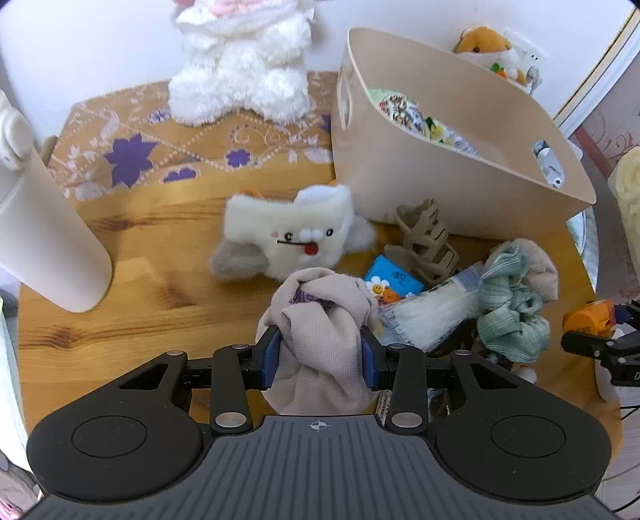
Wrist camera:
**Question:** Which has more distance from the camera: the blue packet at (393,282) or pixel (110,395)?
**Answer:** The blue packet at (393,282).

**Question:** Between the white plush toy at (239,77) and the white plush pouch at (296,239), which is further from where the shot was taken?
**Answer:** The white plush toy.

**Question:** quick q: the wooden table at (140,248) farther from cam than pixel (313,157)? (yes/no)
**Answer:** No.

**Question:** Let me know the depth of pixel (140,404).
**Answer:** Roughly 6.1 cm.

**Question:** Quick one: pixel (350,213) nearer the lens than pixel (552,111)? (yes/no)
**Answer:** Yes.

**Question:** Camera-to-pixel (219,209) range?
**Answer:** Roughly 25.7 cm.

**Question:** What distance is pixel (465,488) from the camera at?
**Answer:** Roughly 3.9 cm.

